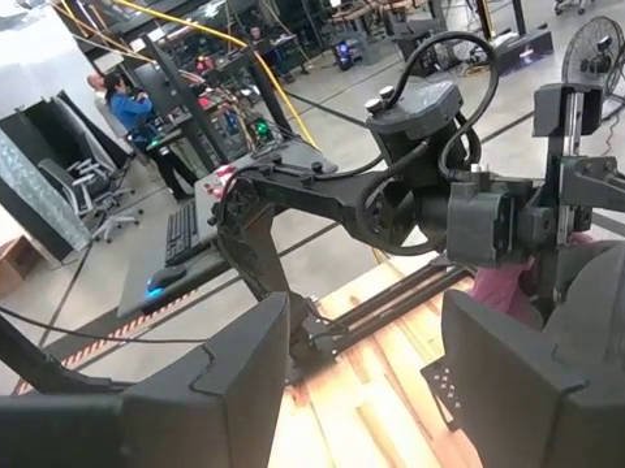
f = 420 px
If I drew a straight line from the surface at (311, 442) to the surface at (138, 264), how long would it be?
0.99 m
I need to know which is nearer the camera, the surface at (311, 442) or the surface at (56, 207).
The surface at (311, 442)
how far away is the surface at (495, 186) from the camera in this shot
0.29 m
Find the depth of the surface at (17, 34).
5.18 m
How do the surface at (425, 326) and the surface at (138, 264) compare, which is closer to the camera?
The surface at (425, 326)
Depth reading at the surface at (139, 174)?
6.13 m
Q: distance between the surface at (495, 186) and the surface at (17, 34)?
6.57 m
